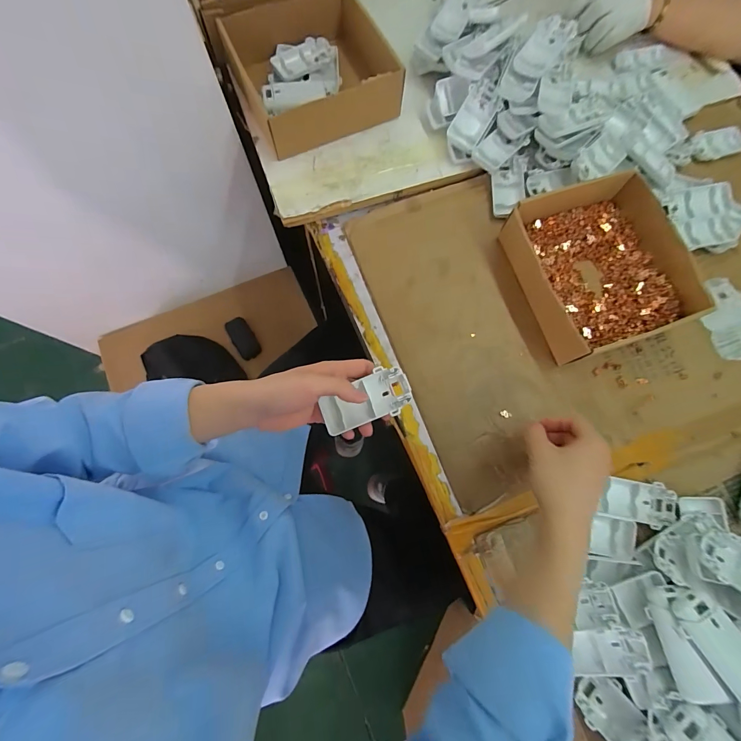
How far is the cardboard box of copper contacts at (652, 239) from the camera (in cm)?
47.6
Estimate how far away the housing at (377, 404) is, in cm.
37.5
